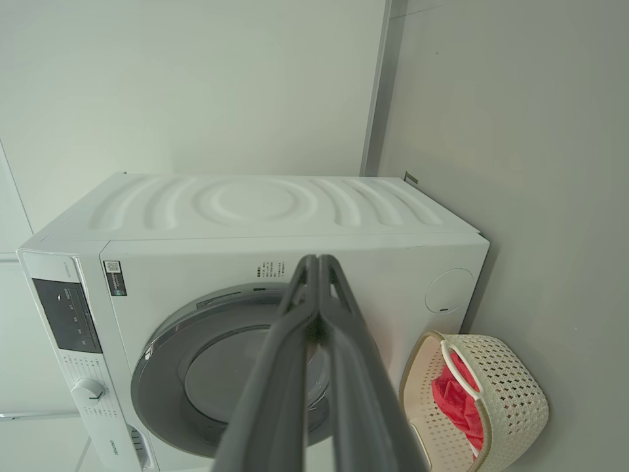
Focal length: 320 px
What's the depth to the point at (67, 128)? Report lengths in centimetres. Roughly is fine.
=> 63 cm
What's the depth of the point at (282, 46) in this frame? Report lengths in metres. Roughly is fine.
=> 0.63 m
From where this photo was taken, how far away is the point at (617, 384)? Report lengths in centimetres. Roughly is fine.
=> 28 cm
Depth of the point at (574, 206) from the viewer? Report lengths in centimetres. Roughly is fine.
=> 32 cm
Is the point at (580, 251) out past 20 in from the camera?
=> Nope
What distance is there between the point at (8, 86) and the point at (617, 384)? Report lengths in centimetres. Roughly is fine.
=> 100 cm
